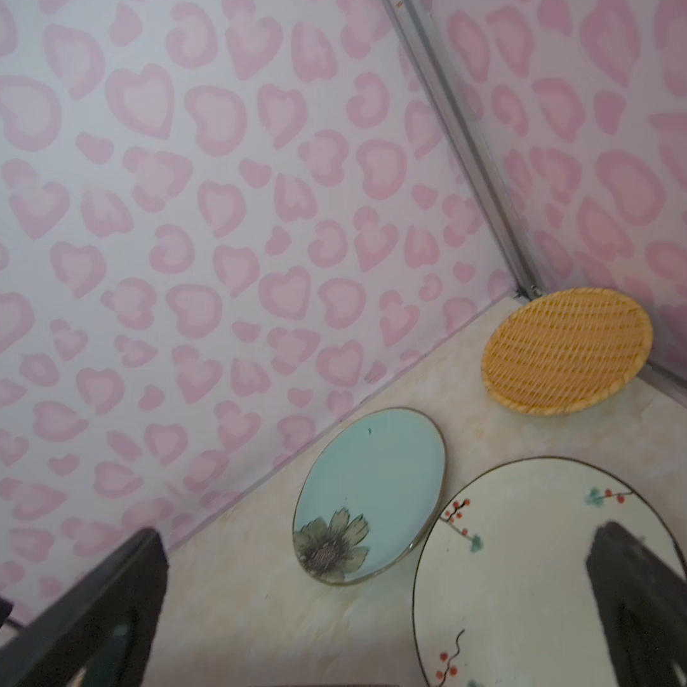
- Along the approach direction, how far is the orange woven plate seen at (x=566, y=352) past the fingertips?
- Roughly 33.7 cm ahead of the tips.
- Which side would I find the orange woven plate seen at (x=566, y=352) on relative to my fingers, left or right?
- Right.
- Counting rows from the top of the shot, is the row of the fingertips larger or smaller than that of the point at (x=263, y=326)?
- The row number is larger for the fingertips.
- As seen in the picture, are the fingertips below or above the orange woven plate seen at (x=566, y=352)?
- In the picture, the fingertips are below the orange woven plate seen at (x=566, y=352).
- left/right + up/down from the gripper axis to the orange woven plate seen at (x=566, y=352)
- Go 21.6 cm to the right and 16.5 cm down.
